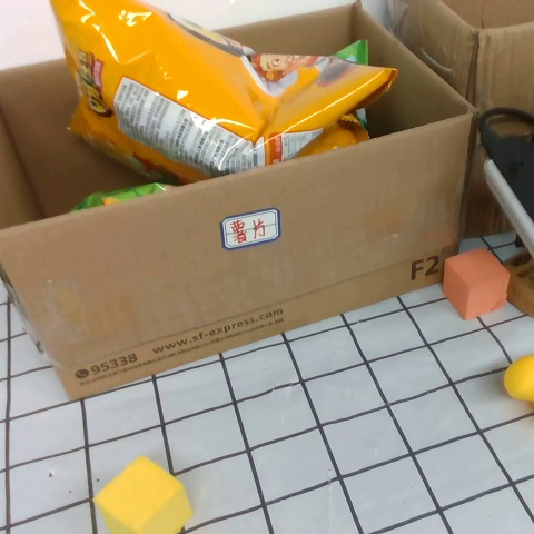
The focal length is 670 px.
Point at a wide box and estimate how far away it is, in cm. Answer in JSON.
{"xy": [134, 289], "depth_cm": 40.6}
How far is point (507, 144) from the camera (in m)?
0.43
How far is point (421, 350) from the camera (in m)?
0.50
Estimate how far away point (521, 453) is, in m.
0.43
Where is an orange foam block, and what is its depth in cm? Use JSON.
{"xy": [475, 284], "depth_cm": 50.0}
